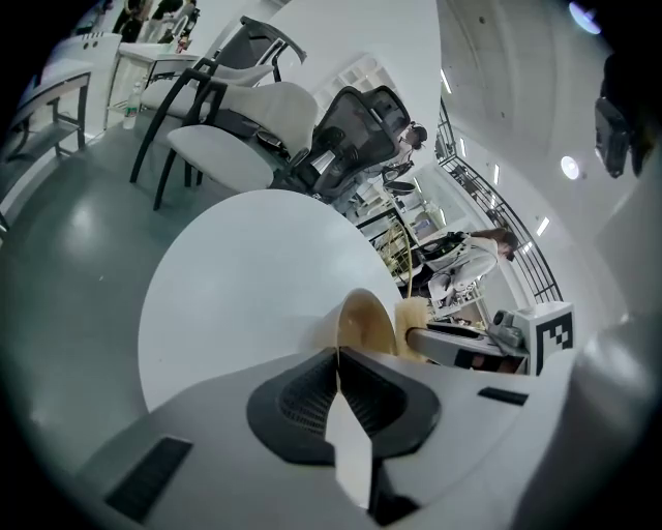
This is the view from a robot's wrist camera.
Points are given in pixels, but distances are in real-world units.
The point at x=298, y=291 and the point at x=193, y=196 are 104.6 centimeters apart.
In this photo, of the point at x=215, y=162 and the bowl near x=364, y=324, the more distant one is the point at x=215, y=162.
From where the picture was taken, the point at x=193, y=196 is about 70.0 centimeters away.
Between the point at x=298, y=291 and the point at x=334, y=144, the greater distance from the camera belongs to the point at x=334, y=144.
The distance between the lens and the point at x=281, y=165 is 156.6 centimeters.
In camera coordinates, the point at x=294, y=248 has a depth of 19.3 centimeters.
A string stretched from the bowl near x=364, y=324 to the point at x=402, y=304 would measure 5.1 centimeters.
